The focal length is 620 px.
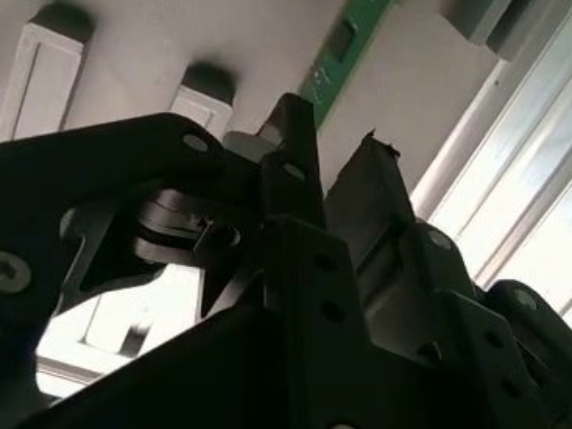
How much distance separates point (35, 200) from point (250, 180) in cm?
4.9

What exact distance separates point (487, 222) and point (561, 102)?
53mm

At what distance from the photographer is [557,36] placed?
0.197m

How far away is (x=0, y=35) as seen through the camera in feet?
0.608

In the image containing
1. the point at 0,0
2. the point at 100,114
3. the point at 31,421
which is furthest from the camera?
the point at 100,114

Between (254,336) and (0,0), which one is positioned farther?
(0,0)

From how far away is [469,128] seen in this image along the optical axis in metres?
0.216

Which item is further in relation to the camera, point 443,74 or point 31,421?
point 443,74

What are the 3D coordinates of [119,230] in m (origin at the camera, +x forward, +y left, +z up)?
(0.106, 0.029, -0.003)

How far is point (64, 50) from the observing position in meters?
0.178

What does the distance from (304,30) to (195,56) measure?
35 millimetres

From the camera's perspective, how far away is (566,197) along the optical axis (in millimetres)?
232

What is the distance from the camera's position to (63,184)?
0.090 m

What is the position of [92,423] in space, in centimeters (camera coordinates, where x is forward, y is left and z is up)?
(6.5, 2.0, -2.2)

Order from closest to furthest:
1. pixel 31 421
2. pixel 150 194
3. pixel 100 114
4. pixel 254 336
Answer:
pixel 31 421 < pixel 254 336 < pixel 150 194 < pixel 100 114

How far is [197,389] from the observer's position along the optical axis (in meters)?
0.074

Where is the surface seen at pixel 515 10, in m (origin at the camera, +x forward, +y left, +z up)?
(0.167, -0.063, 0.057)

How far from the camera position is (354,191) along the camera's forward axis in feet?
0.490

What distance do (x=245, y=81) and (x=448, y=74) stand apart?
0.065 metres

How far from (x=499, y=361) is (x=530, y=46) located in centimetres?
14.2

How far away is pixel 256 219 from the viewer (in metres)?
0.114

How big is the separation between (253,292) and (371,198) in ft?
0.172
